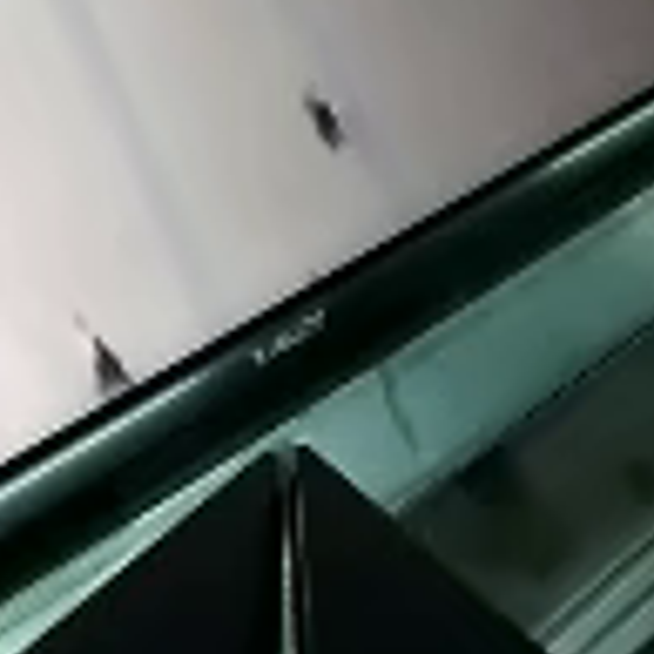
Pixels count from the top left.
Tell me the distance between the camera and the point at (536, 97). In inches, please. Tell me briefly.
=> Its depth is about 20.8 in.
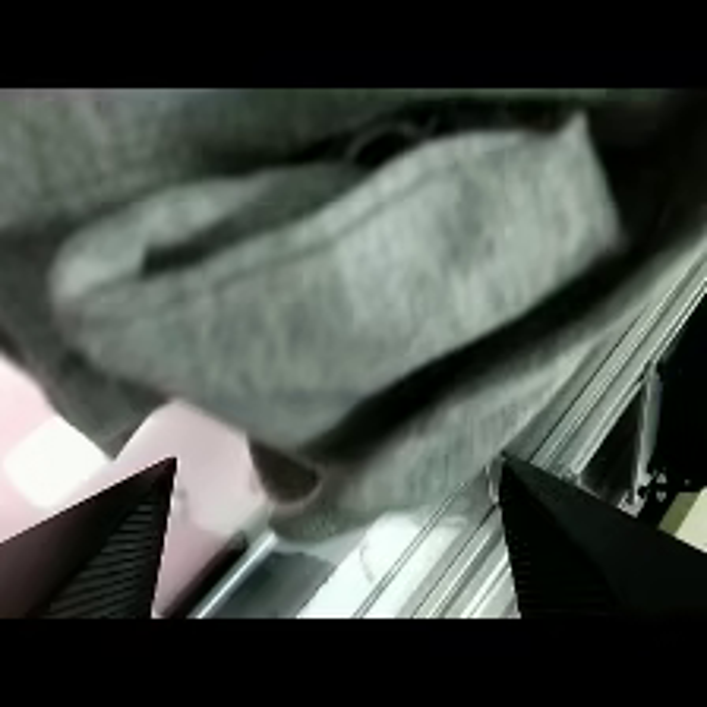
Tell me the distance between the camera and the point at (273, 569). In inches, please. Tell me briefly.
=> Its depth is about 10.8 in.
